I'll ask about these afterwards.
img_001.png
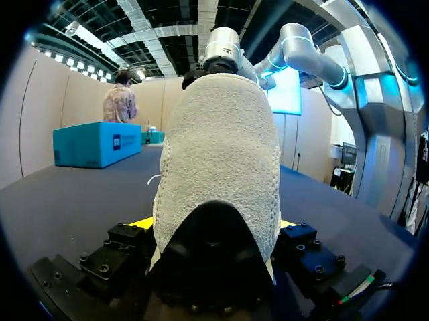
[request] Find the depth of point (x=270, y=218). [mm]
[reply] 62
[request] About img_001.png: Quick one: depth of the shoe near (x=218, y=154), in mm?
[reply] 65
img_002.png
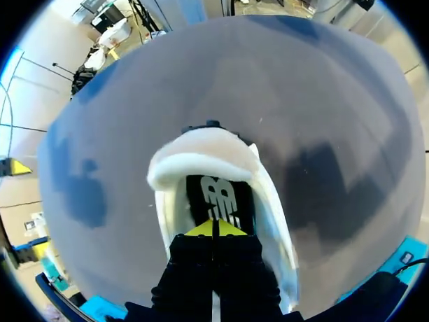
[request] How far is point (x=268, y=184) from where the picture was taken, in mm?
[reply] 80
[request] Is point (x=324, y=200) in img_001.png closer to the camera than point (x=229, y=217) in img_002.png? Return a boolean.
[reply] False
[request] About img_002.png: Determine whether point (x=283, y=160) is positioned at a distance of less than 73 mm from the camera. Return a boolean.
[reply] False
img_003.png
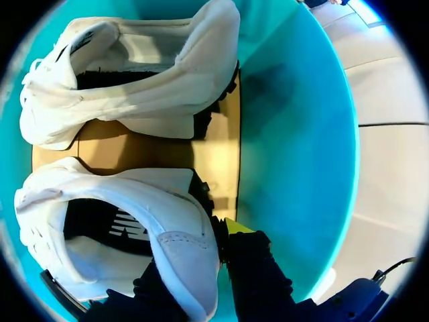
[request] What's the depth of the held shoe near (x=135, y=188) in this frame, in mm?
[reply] 76
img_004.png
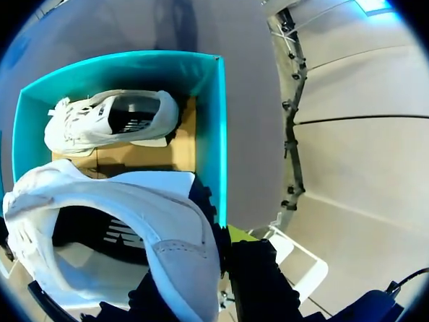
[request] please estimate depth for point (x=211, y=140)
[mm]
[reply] 210
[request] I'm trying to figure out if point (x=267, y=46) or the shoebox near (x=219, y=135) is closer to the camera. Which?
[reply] shoebox near (x=219, y=135)
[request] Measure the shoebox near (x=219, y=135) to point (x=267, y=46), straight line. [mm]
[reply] 408
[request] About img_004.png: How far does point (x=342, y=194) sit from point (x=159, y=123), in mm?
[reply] 1280
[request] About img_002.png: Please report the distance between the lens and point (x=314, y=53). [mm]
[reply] 156
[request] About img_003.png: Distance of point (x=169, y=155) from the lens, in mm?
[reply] 151
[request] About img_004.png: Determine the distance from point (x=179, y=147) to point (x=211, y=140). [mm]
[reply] 109
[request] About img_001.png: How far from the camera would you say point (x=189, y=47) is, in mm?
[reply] 3190
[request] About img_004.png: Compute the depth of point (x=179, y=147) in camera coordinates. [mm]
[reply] 297
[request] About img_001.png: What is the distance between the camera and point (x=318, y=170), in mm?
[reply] 2196
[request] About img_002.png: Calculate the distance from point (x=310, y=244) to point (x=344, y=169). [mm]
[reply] 115
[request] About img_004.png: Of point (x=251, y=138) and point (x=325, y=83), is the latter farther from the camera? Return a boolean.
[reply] True
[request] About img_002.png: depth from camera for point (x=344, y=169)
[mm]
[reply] 148
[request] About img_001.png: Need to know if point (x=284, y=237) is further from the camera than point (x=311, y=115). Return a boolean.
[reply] False
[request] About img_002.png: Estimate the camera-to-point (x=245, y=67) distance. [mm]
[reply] 173
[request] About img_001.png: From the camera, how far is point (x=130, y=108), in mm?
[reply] 1174
